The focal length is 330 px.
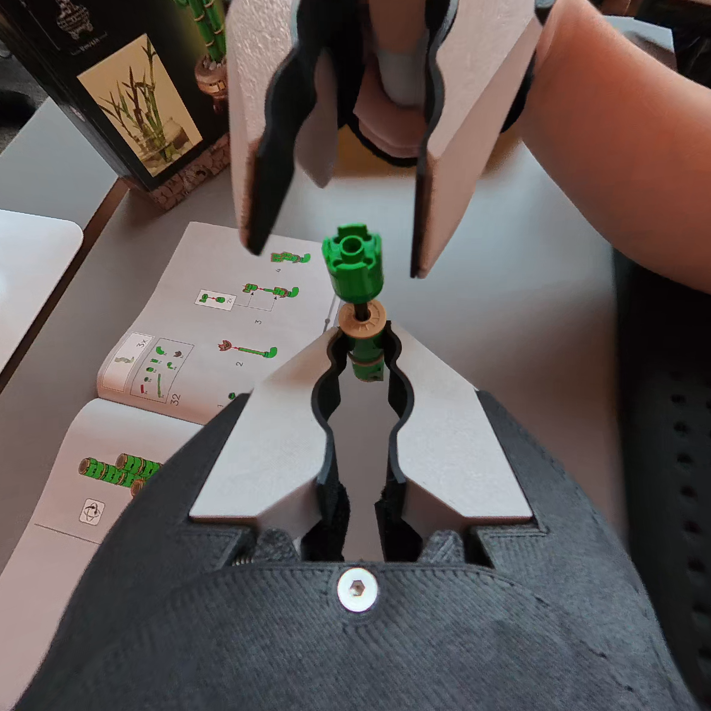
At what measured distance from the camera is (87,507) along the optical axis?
25.2 cm

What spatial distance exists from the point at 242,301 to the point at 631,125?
0.30 meters

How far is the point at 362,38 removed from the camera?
126mm

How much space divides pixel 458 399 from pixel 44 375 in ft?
1.19

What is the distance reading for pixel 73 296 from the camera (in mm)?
327

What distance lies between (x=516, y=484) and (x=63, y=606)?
0.32 meters

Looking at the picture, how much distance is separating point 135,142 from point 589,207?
1.235ft

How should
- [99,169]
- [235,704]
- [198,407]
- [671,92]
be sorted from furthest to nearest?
[99,169]
[198,407]
[671,92]
[235,704]

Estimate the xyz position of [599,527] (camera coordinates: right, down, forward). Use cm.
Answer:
(4.5, 3.2, 6.0)

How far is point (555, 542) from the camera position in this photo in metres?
0.06

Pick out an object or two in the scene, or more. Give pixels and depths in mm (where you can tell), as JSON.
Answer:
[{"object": "tan ring", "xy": [362, 320]}, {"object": "box", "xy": [99, 68], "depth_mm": 257}, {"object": "green round brick", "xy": [352, 263], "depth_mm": 89}, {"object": "booklet", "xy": [211, 330], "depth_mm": 302}, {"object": "stem", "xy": [366, 358], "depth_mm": 138}]

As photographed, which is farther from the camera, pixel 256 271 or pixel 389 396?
pixel 256 271

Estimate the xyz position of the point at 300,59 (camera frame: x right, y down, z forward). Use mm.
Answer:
(-14, -77, 88)

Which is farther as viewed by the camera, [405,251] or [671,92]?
[405,251]

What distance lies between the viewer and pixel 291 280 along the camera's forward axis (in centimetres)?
31.7

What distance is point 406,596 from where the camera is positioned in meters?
0.05

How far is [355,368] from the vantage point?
0.15 m

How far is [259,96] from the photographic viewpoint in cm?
8.5
